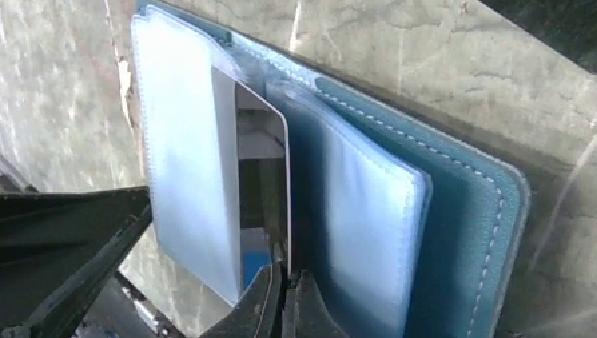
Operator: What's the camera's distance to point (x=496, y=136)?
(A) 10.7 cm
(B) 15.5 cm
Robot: A
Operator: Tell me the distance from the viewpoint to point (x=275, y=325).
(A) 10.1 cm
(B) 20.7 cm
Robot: A
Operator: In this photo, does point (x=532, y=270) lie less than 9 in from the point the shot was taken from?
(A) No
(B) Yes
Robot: B
